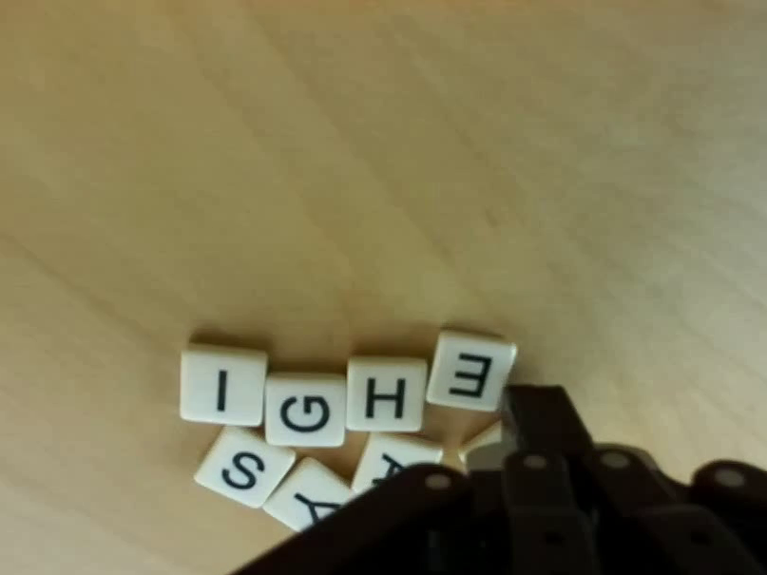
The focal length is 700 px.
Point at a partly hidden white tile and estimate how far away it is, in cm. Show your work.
Position in the image: (315, 492)
Edge pixels: (286, 525), (332, 471)
Span in the image = sqrt((332 - 286)^2 + (525 - 471)^2) = 71 px
True span: about 1.9 cm
Depth = focal length * true span / span in the image = 700 * 1.9 / 71 = 18.7 cm
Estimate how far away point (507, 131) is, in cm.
14.5
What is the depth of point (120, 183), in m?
0.142
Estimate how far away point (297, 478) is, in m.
0.174
